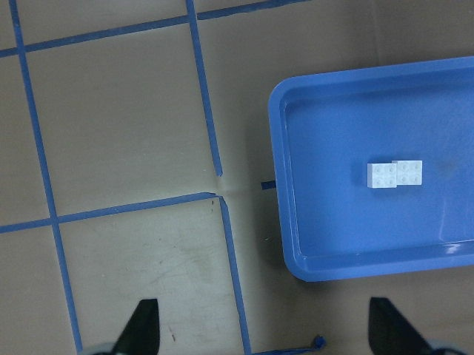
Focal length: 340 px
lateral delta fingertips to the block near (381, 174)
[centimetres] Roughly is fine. Right by 17cm.
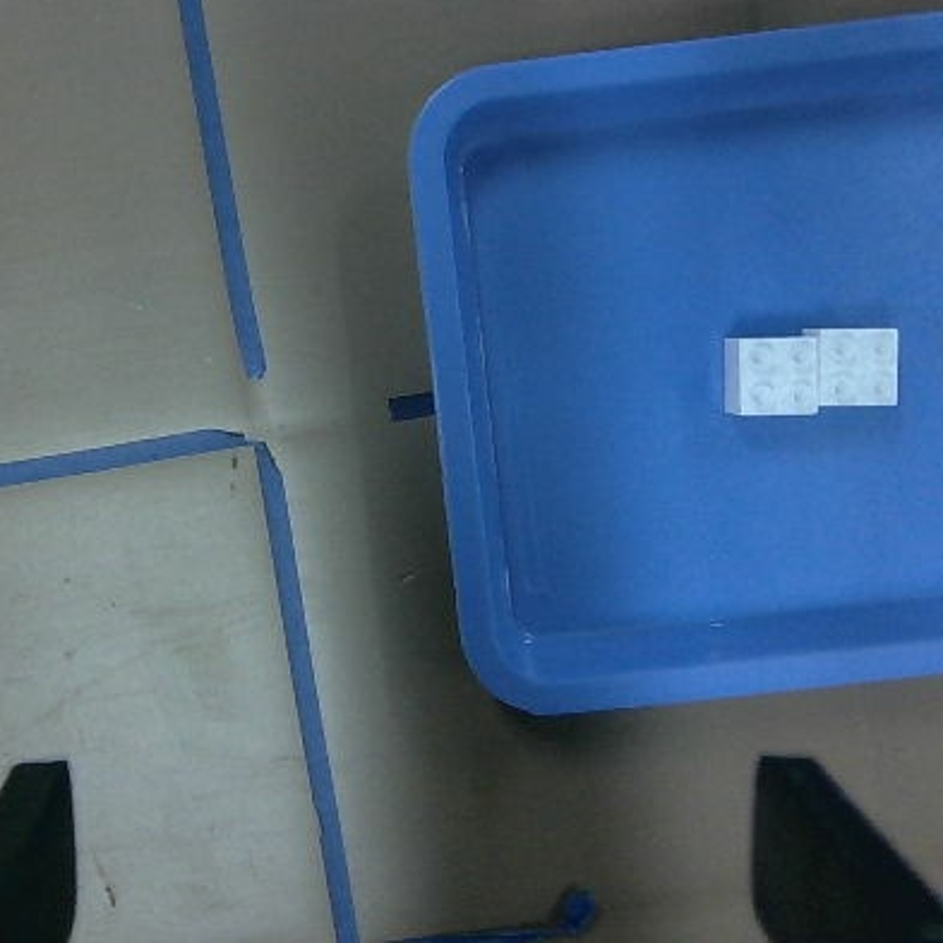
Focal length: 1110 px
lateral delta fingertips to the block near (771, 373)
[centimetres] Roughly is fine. Right by 17cm.
